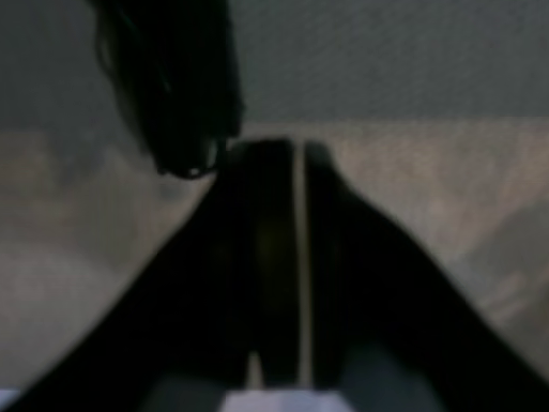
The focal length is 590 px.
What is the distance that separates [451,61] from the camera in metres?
0.544

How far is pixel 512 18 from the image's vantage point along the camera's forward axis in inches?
20.40

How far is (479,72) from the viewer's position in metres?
0.553

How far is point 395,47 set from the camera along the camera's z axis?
0.535m

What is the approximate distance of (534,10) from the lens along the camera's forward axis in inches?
20.22

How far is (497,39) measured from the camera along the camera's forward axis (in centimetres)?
53.1
